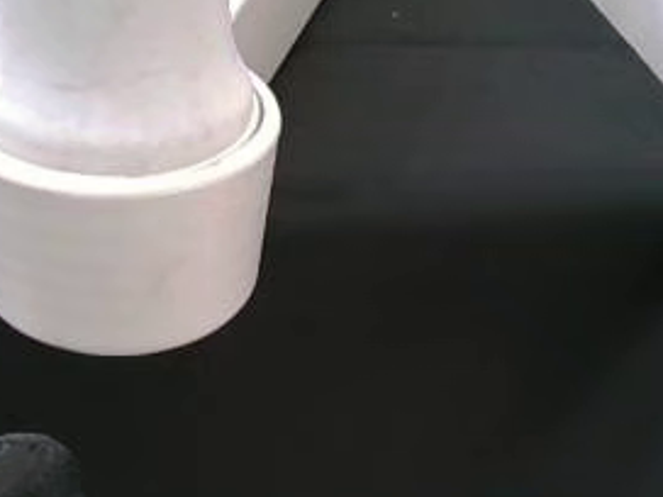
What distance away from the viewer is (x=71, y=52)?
0.18 metres

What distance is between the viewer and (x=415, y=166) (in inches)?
11.19

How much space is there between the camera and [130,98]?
18.6 centimetres

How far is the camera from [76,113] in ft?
0.61

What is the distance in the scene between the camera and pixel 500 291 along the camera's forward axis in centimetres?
29.3

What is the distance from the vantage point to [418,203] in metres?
0.28

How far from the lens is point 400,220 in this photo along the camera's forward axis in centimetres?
27.2

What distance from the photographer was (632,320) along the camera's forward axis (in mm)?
306

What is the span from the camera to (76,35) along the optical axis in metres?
0.18
